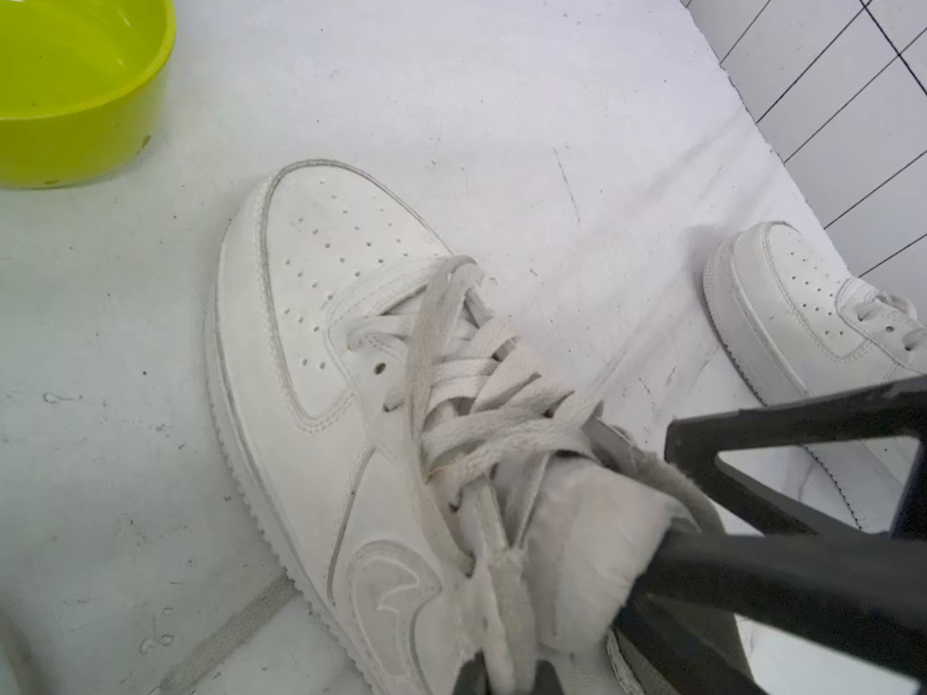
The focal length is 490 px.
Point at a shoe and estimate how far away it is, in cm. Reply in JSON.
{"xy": [462, 516], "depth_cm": 10.5}
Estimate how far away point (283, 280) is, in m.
0.162
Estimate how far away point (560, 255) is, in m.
0.289
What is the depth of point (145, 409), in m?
0.172
